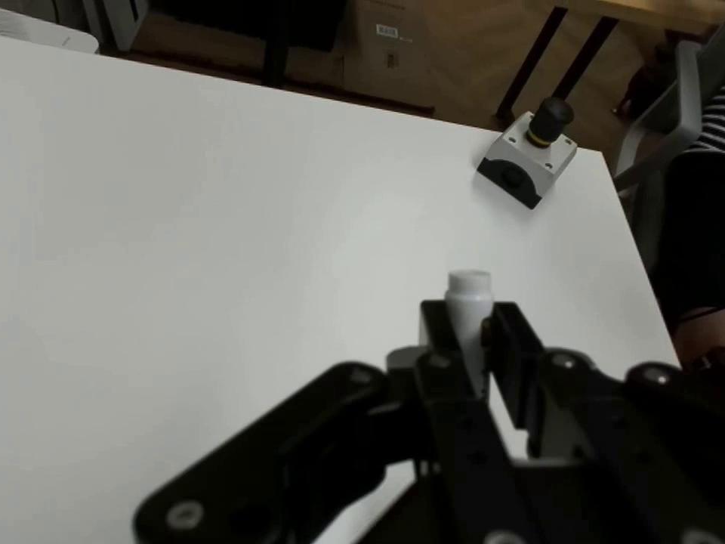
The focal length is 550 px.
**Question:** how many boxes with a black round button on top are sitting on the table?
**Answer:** There is one.

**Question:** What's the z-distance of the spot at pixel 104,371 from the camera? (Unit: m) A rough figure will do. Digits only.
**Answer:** 0.41

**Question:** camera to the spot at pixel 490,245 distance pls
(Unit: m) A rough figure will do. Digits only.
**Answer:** 0.58

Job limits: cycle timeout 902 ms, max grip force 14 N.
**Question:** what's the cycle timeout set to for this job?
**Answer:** The cycle timeout is 902 ms.

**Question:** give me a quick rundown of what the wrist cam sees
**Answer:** A black gripper holds a white cylindrical object over a mostly empty white table, with a small grey and black button box near the far right corner and part of a seated person at the right edge.

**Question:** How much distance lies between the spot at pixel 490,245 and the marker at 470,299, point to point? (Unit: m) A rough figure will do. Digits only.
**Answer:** 0.43

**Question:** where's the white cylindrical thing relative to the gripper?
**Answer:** It's held between the gripper's black fingers.

